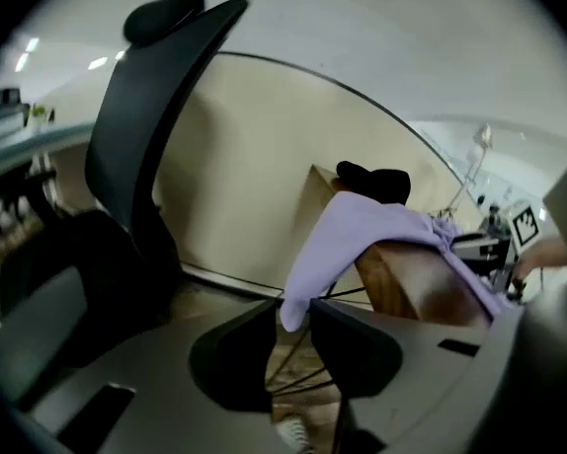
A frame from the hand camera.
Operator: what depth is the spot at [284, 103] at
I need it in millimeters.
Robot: It's roughly 351 mm from the lens.
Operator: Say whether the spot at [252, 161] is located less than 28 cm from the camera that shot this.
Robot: no
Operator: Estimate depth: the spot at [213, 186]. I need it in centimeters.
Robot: It's about 47.9 cm away.
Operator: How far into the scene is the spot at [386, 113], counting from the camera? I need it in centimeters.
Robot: I'd say 33.9 cm.
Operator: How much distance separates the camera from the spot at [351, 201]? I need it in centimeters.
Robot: It's 16.3 cm away.
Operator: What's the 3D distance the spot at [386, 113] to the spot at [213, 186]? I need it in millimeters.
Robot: Roughly 617 mm.
